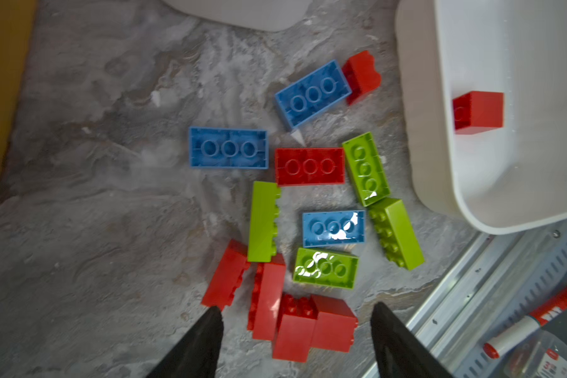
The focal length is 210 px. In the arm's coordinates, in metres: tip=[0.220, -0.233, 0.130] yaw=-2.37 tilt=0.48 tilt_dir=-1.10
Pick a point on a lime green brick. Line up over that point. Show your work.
Lime green brick: at (364, 163)
Where the gripper would land: (276, 251)
Gap right in the image ≈ 0.088 m
Gap up in the image ≈ 0.079 m
Image right, in the arm's axes = (cos(yaw), sin(yaw)) = (cos(-2.37), sin(-2.37)) = (-0.717, -0.697)
Image up, in the arm's axes = (-sin(yaw), cos(yaw)) = (0.697, -0.717)
Move = gap right * image right + gap up * image up = 0.088 * (-0.717, -0.697) + 0.079 * (0.697, -0.717) = (-0.008, -0.118) m
Goal = tip + move = (0.220, -0.233) + (-0.008, -0.118) = (0.212, -0.351) m
Length of the move = sqrt((-0.008)^2 + (-0.118)^2) = 0.118 m
Already lined up (within 0.02 m)? 0.118 >= 0.02, so no
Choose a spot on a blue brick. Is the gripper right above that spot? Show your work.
Blue brick: at (322, 88)
Where the gripper would land: (276, 251)
Gap right in the image ≈ 0.041 m
Gap up in the image ≈ 0.140 m
Image right, in the arm's axes = (cos(yaw), sin(yaw)) = (cos(-2.37), sin(-2.37)) = (-0.717, -0.697)
Image up, in the arm's axes = (-sin(yaw), cos(yaw)) = (0.697, -0.717)
Move = gap right * image right + gap up * image up = 0.041 * (-0.717, -0.697) + 0.140 * (0.697, -0.717) = (0.068, -0.129) m
Goal = tip + move = (0.220, -0.233) + (0.068, -0.129) = (0.288, -0.362) m
Length of the move = sqrt(0.068^2 + (-0.129)^2) = 0.146 m
Lined up (within 0.02 m)? 0.146 >= 0.02, so no
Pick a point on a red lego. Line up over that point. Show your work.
Red lego: at (303, 166)
Where the gripper would land: (276, 251)
Gap right in the image ≈ 0.024 m
Gap up in the image ≈ 0.074 m
Image right, in the arm's axes = (cos(yaw), sin(yaw)) = (cos(-2.37), sin(-2.37)) = (-0.717, -0.697)
Image up, in the arm's axes = (-sin(yaw), cos(yaw)) = (0.697, -0.717)
Move = gap right * image right + gap up * image up = 0.024 * (-0.717, -0.697) + 0.074 * (0.697, -0.717) = (0.034, -0.070) m
Goal = tip + move = (0.220, -0.233) + (0.034, -0.070) = (0.254, -0.303) m
Length of the move = sqrt(0.034^2 + (-0.070)^2) = 0.078 m
Already lined up (within 0.02 m)? 0.078 >= 0.02, so no
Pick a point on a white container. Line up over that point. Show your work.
White container: at (511, 179)
Where the gripper would land: (276, 251)
Gap right in the image ≈ 0.274 m
Gap up in the image ≈ 0.067 m
Image right, in the arm's axes = (cos(yaw), sin(yaw)) = (cos(-2.37), sin(-2.37)) = (-0.717, -0.697)
Image up, in the arm's axes = (-sin(yaw), cos(yaw)) = (0.697, -0.717)
Move = gap right * image right + gap up * image up = 0.274 * (-0.717, -0.697) + 0.067 * (0.697, -0.717) = (-0.150, -0.239) m
Goal = tip + move = (0.220, -0.233) + (-0.150, -0.239) = (0.070, -0.472) m
Length of the move = sqrt((-0.150)^2 + (-0.239)^2) = 0.282 m
Already lined up (within 0.02 m)? 0.282 >= 0.02, so no
